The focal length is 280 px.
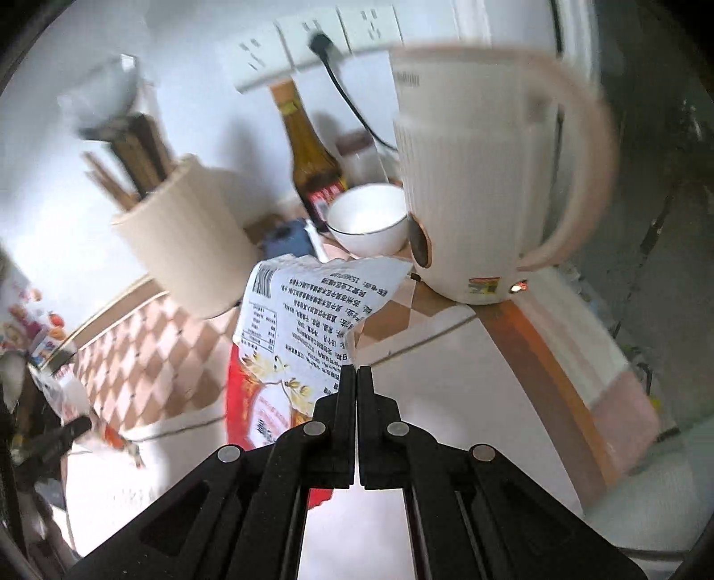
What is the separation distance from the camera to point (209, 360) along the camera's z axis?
1.104 feet

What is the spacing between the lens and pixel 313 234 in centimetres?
43.4

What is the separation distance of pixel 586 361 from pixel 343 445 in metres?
0.288

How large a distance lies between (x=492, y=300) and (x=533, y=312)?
0.054 metres

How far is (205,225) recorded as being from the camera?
297 millimetres

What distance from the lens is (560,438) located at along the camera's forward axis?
182mm

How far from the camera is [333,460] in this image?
0.228ft

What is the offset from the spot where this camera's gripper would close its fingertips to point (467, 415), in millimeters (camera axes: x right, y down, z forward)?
(103, 65, 96)

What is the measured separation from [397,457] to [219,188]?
0.467 meters

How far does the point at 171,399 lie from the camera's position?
310mm

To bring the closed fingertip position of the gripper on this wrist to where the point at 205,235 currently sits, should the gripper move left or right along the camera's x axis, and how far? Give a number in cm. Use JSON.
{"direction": "left", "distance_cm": 18.5}

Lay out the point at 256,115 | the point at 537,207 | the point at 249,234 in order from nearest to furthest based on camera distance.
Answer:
the point at 537,207
the point at 256,115
the point at 249,234

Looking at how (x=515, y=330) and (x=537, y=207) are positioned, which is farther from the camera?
(x=515, y=330)

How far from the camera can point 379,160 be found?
0.383m

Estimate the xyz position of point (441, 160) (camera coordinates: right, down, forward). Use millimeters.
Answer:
(67, -110, 186)

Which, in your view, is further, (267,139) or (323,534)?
(267,139)

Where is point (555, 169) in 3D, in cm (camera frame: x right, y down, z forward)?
(14.9, -9.9, 14.7)

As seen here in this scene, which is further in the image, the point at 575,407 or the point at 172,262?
the point at 172,262

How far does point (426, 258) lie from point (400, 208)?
0.318 ft

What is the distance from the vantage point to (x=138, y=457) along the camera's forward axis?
25.8cm

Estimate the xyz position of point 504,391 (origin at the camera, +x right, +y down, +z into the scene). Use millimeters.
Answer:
(144, 83, 229)

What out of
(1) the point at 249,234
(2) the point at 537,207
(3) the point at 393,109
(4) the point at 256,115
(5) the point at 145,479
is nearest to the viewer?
(2) the point at 537,207

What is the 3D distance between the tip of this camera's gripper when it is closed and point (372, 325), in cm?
18.4

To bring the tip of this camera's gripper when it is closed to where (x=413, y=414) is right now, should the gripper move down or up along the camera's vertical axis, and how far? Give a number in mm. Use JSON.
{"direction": "down", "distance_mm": 66}

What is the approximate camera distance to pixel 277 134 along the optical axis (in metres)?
0.365

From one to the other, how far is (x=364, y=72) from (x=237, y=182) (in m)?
0.278

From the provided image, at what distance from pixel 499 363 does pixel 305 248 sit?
1.026 ft
